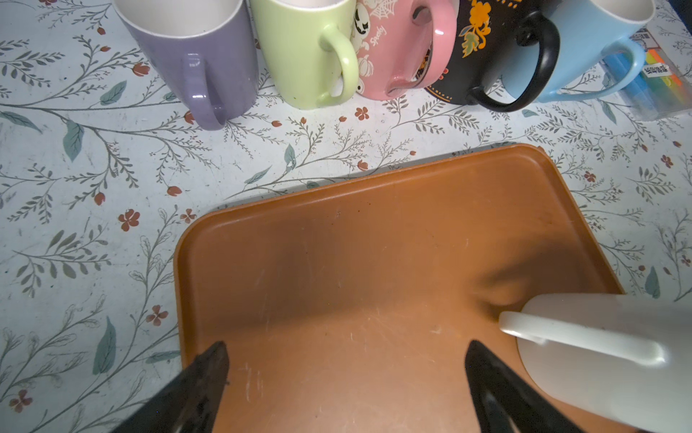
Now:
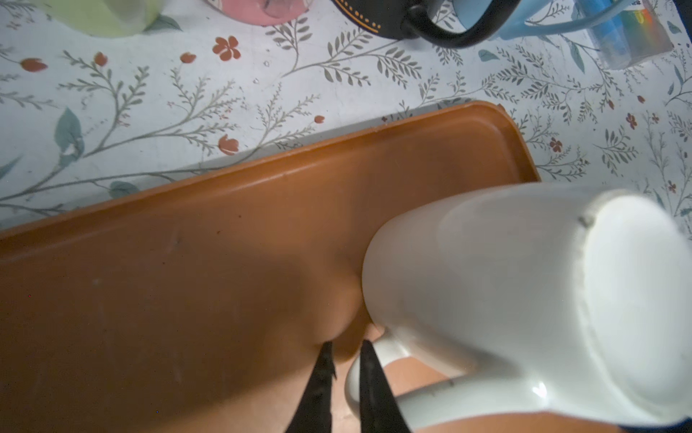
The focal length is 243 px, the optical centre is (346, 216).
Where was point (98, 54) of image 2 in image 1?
[302, 118]
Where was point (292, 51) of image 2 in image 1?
[397, 114]
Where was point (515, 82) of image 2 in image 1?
[552, 131]
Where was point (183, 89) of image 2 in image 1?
[340, 135]
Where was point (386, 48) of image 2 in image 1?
[454, 110]
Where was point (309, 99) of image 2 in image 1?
[406, 141]
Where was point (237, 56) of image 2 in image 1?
[367, 117]
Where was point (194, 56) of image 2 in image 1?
[345, 118]
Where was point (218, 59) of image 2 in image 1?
[357, 119]
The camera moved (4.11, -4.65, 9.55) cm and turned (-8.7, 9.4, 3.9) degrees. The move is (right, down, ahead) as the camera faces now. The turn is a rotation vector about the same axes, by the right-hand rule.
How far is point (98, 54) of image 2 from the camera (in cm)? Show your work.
Match in image 1: (302, 118)
Lens distortion: small, but non-square pixels can throw off triangulation
Depth ≈ 13.2 cm
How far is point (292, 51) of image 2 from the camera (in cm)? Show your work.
Match in image 1: (397, 114)
Lens distortion: small, but non-square pixels can throw off triangulation
Depth ≈ 16.4 cm
